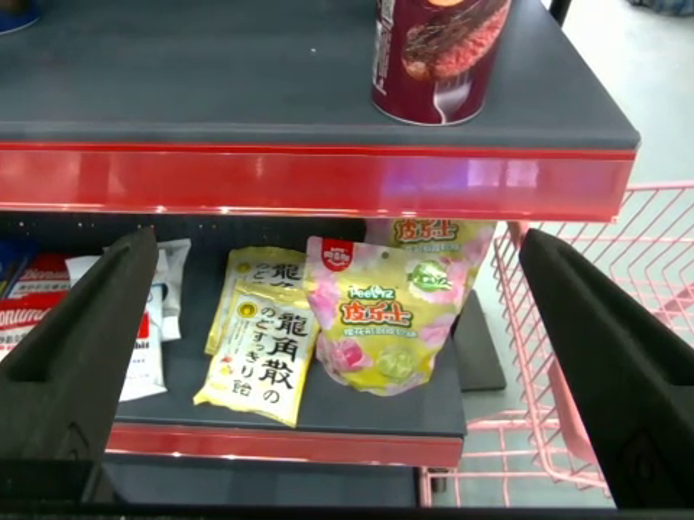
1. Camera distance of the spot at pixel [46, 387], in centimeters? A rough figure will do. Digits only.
7
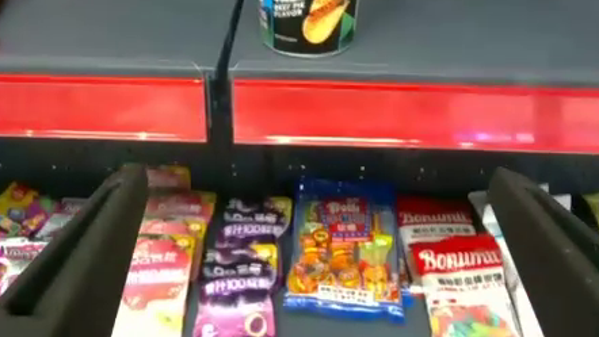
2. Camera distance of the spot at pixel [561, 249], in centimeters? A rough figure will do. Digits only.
9
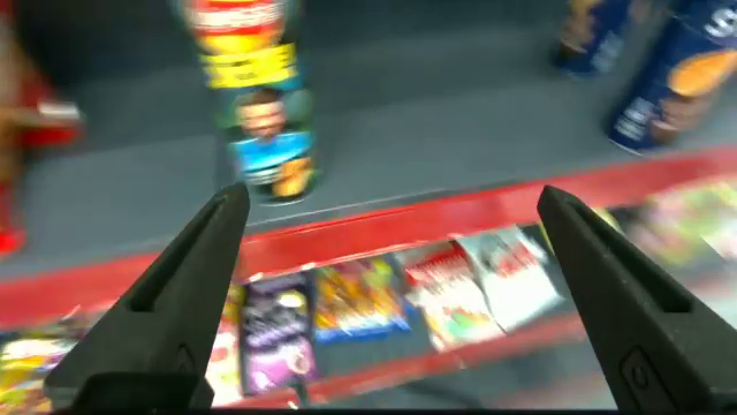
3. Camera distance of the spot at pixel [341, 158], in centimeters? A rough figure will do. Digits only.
35
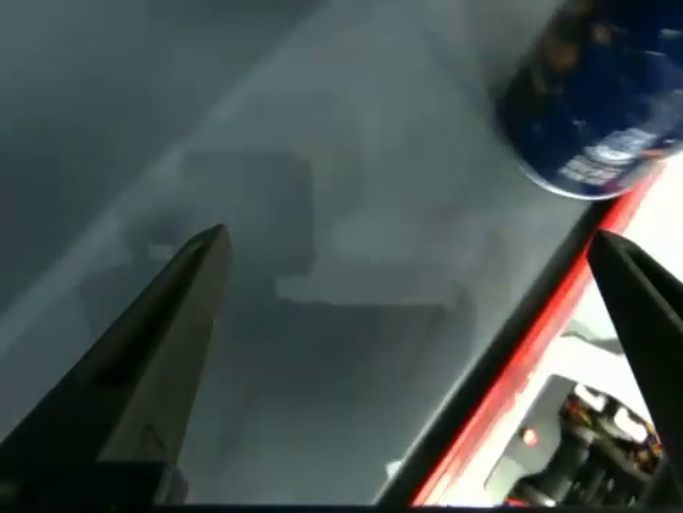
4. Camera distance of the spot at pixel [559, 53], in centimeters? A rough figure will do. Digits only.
14
